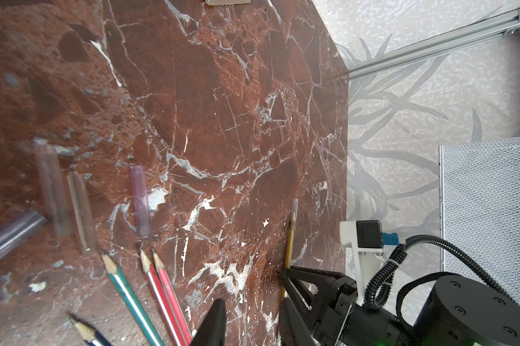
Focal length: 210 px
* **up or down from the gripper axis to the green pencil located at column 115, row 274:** down
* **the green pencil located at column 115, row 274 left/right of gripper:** left
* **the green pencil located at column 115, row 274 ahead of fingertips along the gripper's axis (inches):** 1.5
